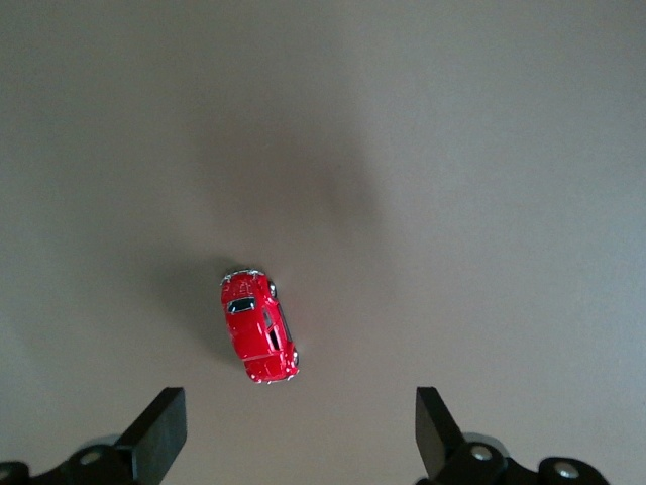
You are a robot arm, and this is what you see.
how far is the hand from the toy at the finger tips 0.169 metres
